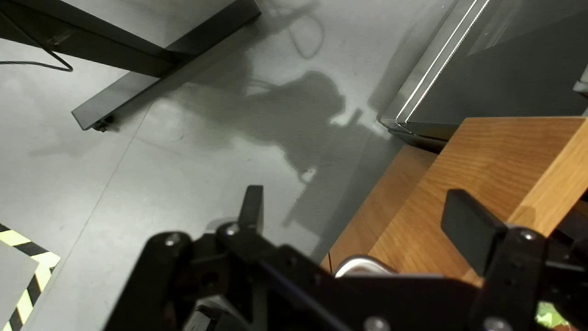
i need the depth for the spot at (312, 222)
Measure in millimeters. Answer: Around 1058 millimeters.
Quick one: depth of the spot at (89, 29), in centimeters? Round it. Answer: It's 54 centimeters away.
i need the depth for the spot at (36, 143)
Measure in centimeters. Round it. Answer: It's 106 centimeters away.
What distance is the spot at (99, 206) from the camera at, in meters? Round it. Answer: 1.09 meters or so.
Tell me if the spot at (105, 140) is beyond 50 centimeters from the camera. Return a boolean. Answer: True
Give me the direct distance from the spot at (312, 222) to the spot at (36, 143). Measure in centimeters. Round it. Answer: Close to 90 centimeters.
